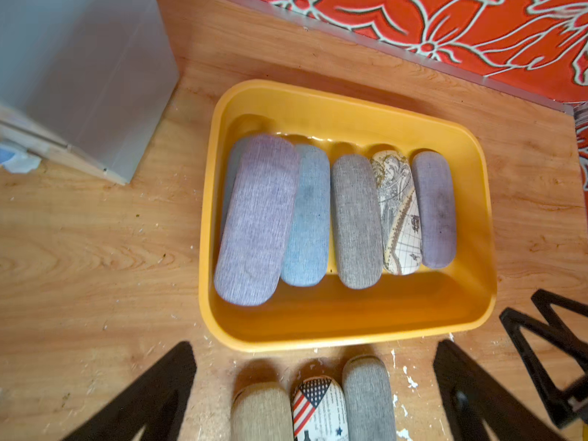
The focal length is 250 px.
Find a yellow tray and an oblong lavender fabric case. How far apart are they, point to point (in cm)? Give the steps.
Yellow tray: pixel (430, 302), depth ≈ 34.8 cm
Oblong lavender fabric case: pixel (261, 210), depth ≈ 24.3 cm
Gap in the image plane ≈ 24.7 cm
Depth gap = 34.8 − 24.3 = 10.5 cm
Total distance = √(gap in the image plane² + depth gap²) = √(24.7² + 10.5²) = 26.8 cm
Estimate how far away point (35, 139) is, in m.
0.170
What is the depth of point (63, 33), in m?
0.132
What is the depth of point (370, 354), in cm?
31.3
